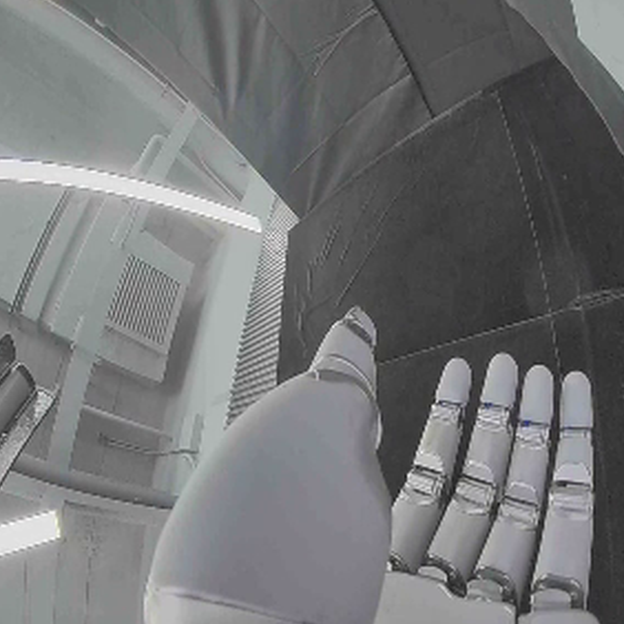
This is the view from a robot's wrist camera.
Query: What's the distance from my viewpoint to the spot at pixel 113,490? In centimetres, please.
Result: Around 125.4 cm.
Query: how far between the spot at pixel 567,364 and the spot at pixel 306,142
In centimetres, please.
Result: Around 113.9 cm.
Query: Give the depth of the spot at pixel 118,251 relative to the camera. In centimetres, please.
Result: Around 181.1 cm.
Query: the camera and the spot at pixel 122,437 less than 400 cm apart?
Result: Yes.
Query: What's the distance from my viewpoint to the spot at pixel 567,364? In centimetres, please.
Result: Around 47.3 cm.
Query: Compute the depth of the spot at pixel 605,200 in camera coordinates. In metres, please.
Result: Around 0.485 m.
